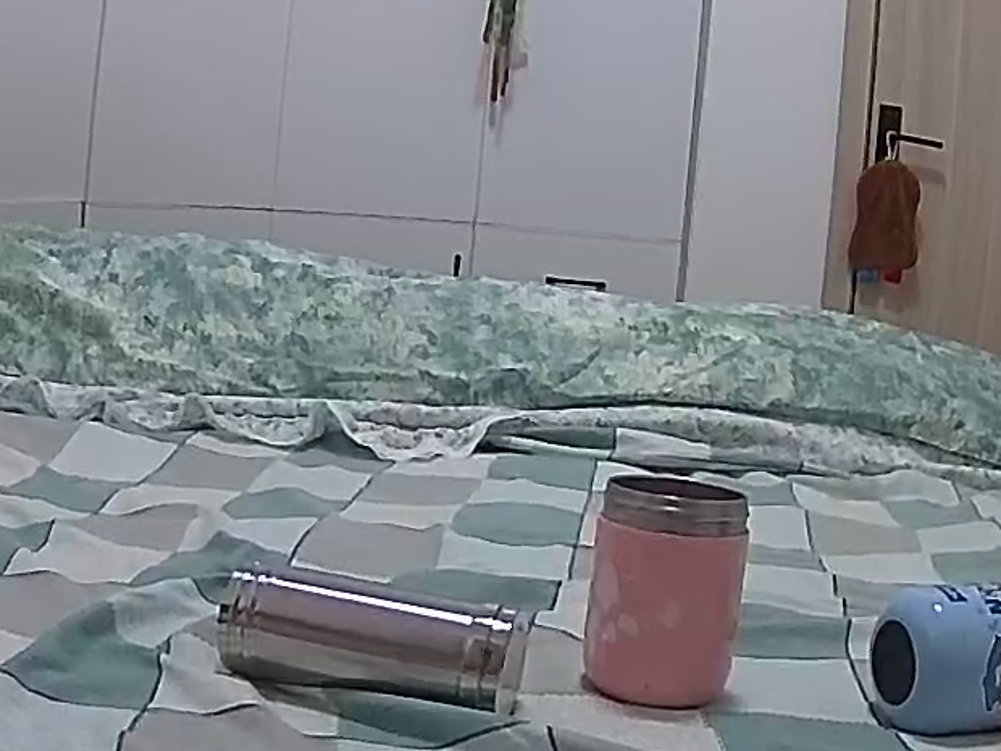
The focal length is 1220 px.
Copying the photo's arrangement of the steel cup at [375, 637] and the blue cup at [990, 653] onto a shelf, which side would the blue cup at [990, 653] occupy, right or left?
Right.
To reach the pink cup at [665, 591] from the image centre, should the gripper move towards or away from the image's right edge?
Towards.
Spin the picture half a turn in its own plane. Which side of the steel cup at [375, 637] is the blue cup at [990, 653] on then, right or left?
Left.
